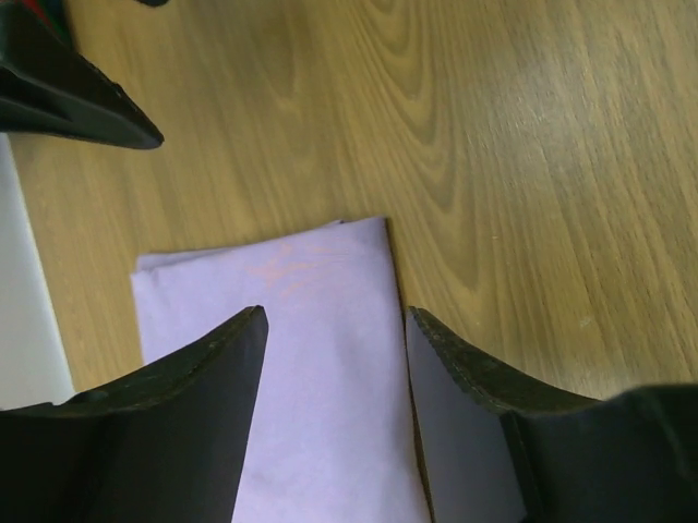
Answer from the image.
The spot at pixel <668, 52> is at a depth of 13.1 centimetres.
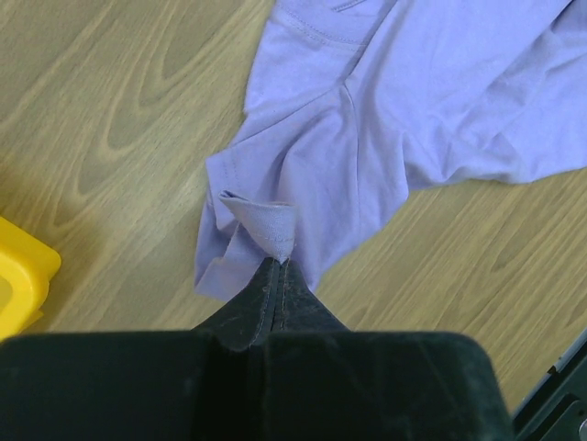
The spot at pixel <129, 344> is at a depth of 3.3 centimetres.
